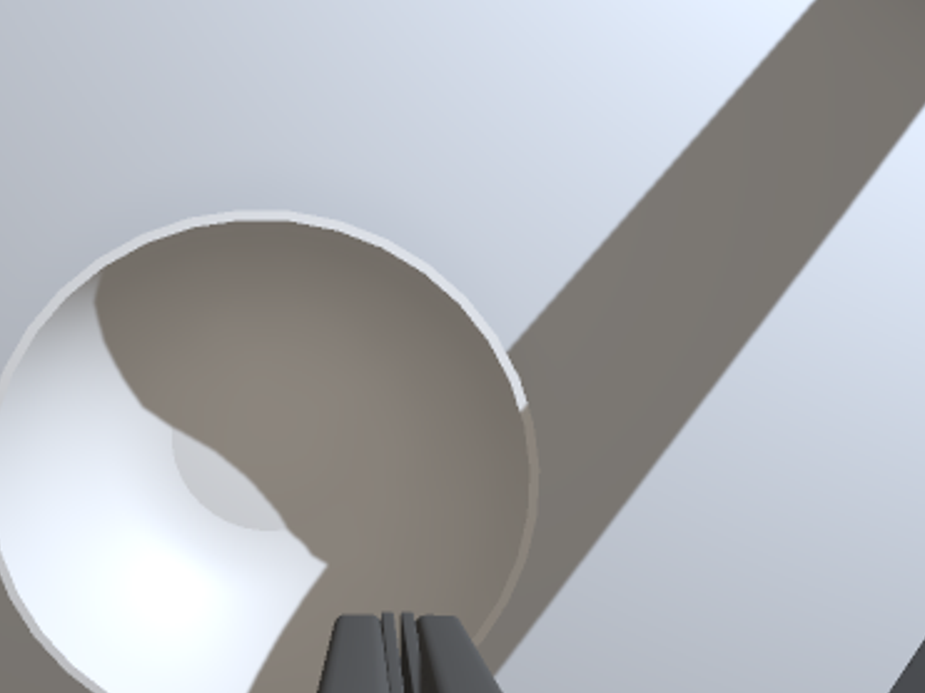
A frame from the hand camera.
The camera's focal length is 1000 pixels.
Measured at the fingertips, my distance to the bowl at pixel [253, 467] is 23.3 cm.
The gap between the jaw tips and pixel [380, 362] is about 22.2 cm.
